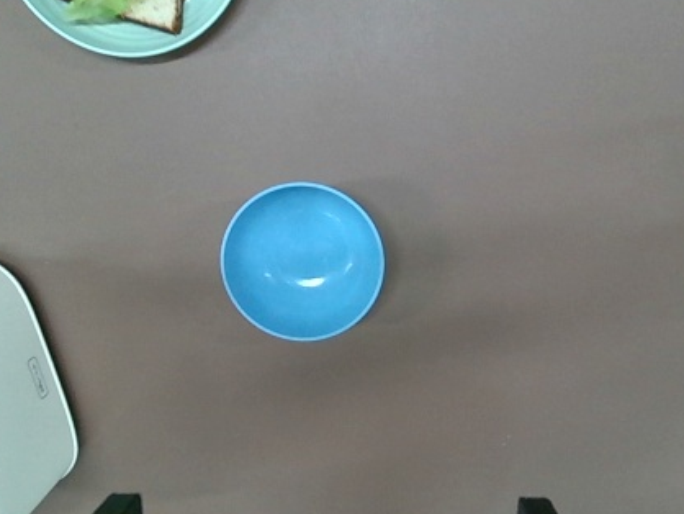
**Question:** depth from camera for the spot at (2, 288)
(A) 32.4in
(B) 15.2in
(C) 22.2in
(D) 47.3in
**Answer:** C

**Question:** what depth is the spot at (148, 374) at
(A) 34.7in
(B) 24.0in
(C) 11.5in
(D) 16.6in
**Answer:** B

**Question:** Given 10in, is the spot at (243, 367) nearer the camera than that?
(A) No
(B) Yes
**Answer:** A

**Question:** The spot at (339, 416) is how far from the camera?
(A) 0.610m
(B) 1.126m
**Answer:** A

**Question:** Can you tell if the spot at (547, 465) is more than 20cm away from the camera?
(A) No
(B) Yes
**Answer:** B

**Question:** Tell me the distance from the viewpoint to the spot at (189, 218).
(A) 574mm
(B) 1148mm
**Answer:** A

